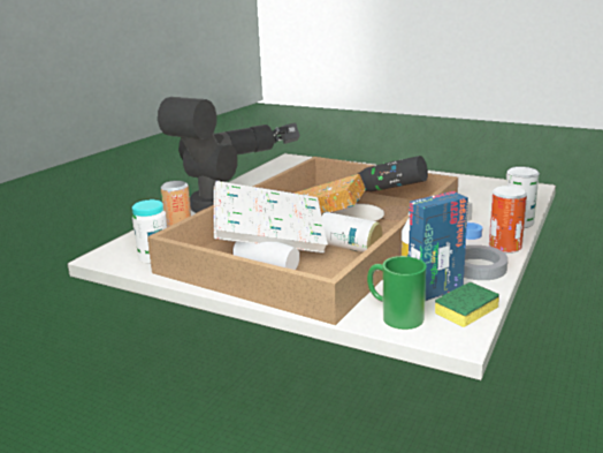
Let me know the depth of the bottle at (395, 174). (in meters) Leave out the unit. 1.37
Is it the spot at pixel (261, 183) or the can at (508, 219) that's closer to the camera? can at (508, 219)
Depth comparison between the cup at (268, 253) and the spot at pixel (581, 430): which is farther? spot at pixel (581, 430)
Which object lies further away from the lens, the spot at pixel (360, 296) or the spot at pixel (312, 181)? spot at pixel (312, 181)
camera to the spot at pixel (412, 261) distance pls
(in meters) Leave out the unit. 0.98
From where this photo was taken, how far away is the spot at pixel (425, 247), in meters? Leave out the unit. 1.00
